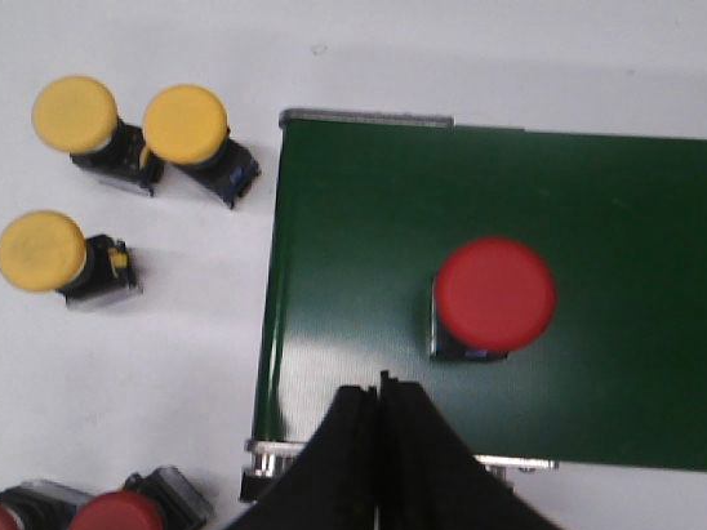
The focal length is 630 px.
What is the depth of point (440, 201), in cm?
28.2
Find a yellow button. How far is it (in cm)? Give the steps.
Location: (74, 110)
Opposite edges: (47, 86), (103, 142)
Size in pixels = sqrt((103 - 47)^2 + (142 - 86)^2) = 79 px
Real size: about 3.7 cm
Depth = focal length * real size / size in pixels = 630 * 3.7 / 79 = 29.5 cm
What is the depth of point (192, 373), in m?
0.34
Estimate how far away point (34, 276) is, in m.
0.28
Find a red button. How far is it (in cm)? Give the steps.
Location: (496, 295)
Opposite edges: (434, 294), (555, 294)
Size in pixels = 555 - 434 = 121 px
Real size: about 4.1 cm
Depth = focal length * real size / size in pixels = 630 * 4.1 / 121 = 21.3 cm
